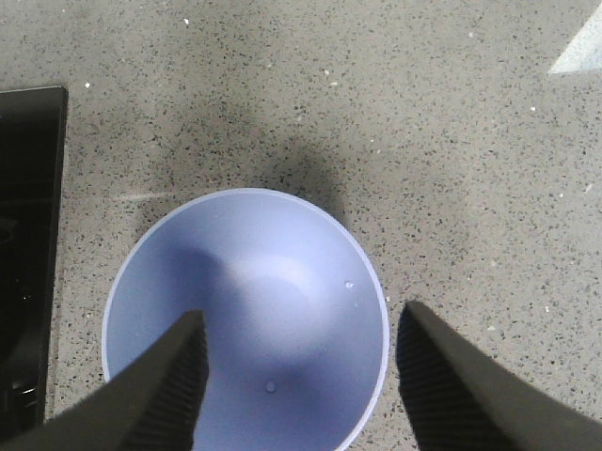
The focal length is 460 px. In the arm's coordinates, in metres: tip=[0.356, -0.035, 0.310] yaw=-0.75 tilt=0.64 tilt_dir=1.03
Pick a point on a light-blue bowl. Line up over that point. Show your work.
Light-blue bowl: at (285, 287)
Where the gripper would land: (346, 340)
Offset right in the picture: about -0.039 m
Offset up in the picture: about 0.035 m
Picture right, in the arm's axes = (cos(yaw), sin(yaw)) = (cos(-0.75), sin(-0.75)) = (0.732, -0.682)
Picture up, in the arm's axes = (-sin(yaw), cos(yaw)) = (0.682, 0.732)
Move = offset right * picture right + offset up * picture up = -0.039 * (0.732, -0.682) + 0.035 * (0.682, 0.732) = (-0.005, 0.052) m
Target = tip + move = (0.356, -0.035) + (-0.005, 0.052) = (0.351, 0.017) m
Length of the move = sqrt((-0.005)^2 + 0.052^2) = 0.052 m
Lined up before the move (within 0.02 m)? 0.052 >= 0.02, so no
